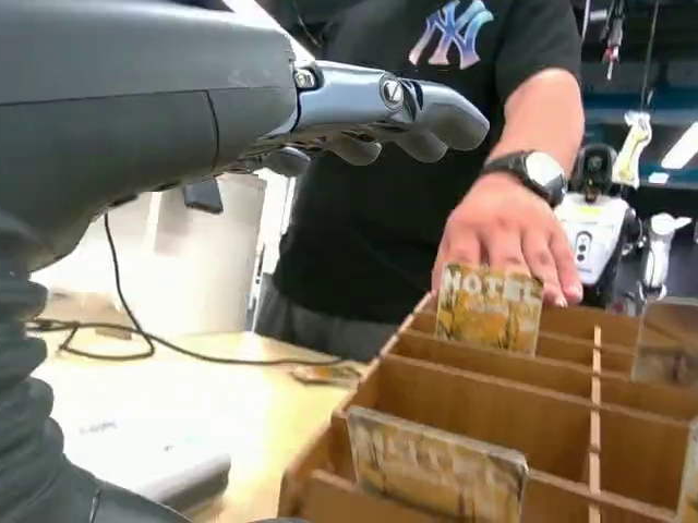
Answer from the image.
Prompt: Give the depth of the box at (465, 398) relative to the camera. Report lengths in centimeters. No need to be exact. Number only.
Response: 21

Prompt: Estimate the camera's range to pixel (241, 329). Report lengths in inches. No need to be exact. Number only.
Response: 30

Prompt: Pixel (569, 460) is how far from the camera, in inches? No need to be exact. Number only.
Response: 8

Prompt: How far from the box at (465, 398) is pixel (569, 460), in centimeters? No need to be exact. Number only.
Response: 5

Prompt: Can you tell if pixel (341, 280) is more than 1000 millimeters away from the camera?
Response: No

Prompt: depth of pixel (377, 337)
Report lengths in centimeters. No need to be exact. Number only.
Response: 72

